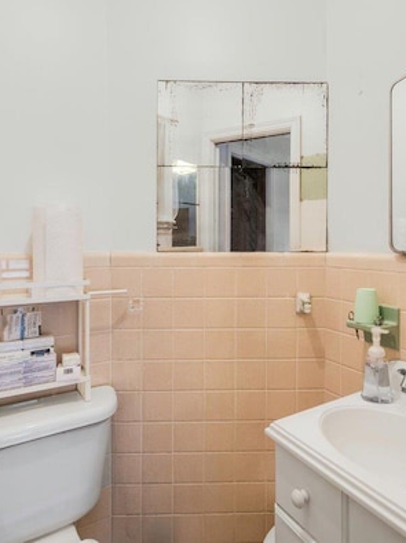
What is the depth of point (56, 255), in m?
1.179
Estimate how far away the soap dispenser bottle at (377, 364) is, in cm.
106.0
